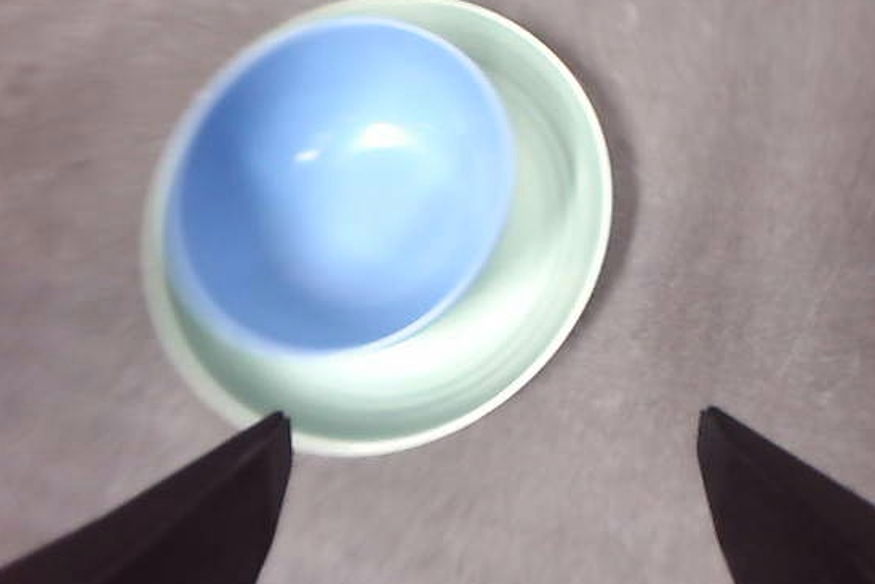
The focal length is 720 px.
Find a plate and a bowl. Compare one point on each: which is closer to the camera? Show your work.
Plate: pixel (530, 295), depth ≈ 30.1 cm
Bowl: pixel (341, 176), depth ≈ 33.4 cm
Comparison: 30.1 < 33.4
Closer: plate
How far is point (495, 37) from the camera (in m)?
0.320
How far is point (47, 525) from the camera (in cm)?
31.6
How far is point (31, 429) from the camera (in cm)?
33.0
